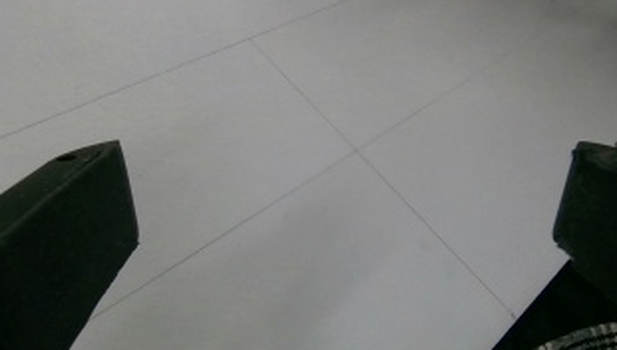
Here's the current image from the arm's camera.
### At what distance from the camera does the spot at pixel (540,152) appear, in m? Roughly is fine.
0.25 m.

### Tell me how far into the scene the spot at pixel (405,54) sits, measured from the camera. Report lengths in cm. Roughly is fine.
27 cm.

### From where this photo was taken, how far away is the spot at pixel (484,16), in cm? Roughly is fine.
30 cm.

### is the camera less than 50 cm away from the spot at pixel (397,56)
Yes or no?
Yes.

